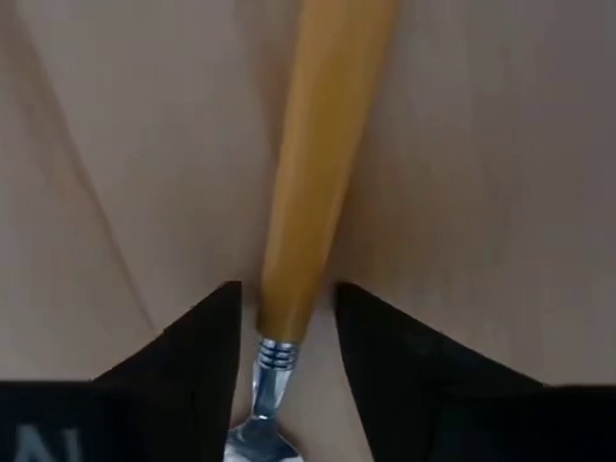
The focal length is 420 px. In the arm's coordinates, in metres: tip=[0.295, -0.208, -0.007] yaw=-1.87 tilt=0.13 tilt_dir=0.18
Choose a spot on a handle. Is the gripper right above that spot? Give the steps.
Handle: at (345, 26)
Where the gripper would land: (297, 307)
Offset right in the picture ~ 0.008 m
Offset up in the picture ~ 0.064 m
Picture right, in the arm's axes = (cos(yaw), sin(yaw)) = (cos(-1.87), sin(-1.87)) = (-0.295, -0.956)
Picture up, in the arm's axes = (-sin(yaw), cos(yaw)) = (0.956, -0.295)
Move = offset right * picture right + offset up * picture up = 0.008 * (-0.295, -0.956) + 0.064 * (0.956, -0.295) = (0.059, -0.027) m
Target = tip + move = (0.295, -0.208) + (0.059, -0.027) = (0.354, -0.235) m
Length of the move = sqrt(0.059**2 + (-0.027)**2) = 0.065 m
Lined up (within 0.02 m)? 0.065 >= 0.02, so no
